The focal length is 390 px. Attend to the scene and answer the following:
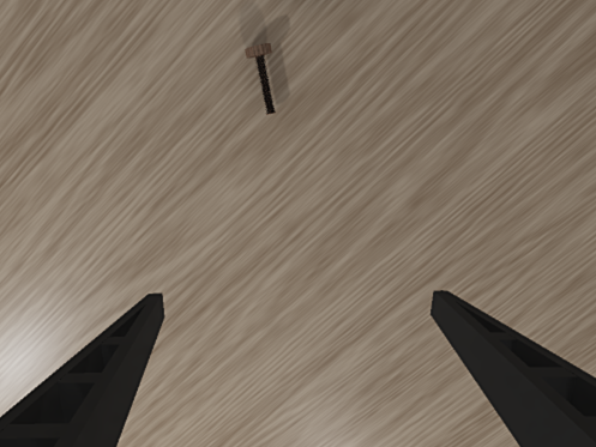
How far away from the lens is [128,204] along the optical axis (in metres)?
0.200

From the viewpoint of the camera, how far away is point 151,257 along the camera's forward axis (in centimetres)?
21.0

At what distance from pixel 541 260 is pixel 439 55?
0.134 meters

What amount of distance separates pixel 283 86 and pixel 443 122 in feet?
0.276

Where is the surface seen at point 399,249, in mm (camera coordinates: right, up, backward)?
(57, -15, -229)

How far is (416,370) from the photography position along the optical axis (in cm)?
25.8

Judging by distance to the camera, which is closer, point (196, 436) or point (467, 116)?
point (467, 116)

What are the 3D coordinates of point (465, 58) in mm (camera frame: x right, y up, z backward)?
(81, 81, -200)

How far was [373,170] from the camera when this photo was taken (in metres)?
0.212

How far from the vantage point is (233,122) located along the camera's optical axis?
0.636 feet

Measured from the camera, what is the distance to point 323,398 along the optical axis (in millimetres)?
256

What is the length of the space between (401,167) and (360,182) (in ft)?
0.074

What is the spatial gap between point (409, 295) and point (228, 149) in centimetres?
13.5

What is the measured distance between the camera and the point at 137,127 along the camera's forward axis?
18.8cm

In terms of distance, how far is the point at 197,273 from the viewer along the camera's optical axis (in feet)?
0.712
